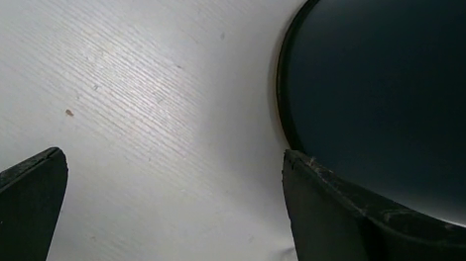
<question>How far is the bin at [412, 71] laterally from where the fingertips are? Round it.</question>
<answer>It's 14 cm right.</answer>
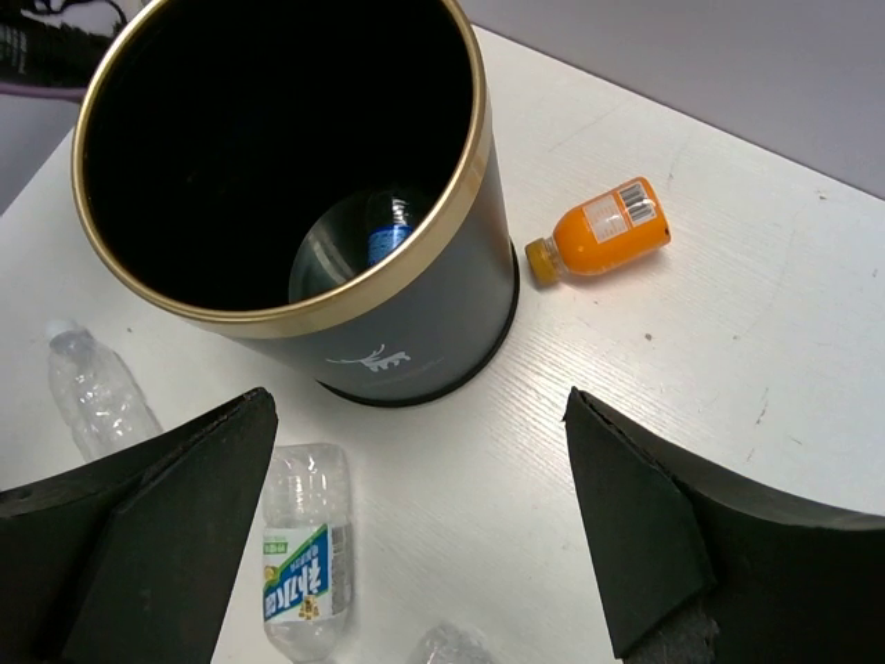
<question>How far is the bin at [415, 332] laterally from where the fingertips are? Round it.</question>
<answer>It's 1 cm left.</answer>
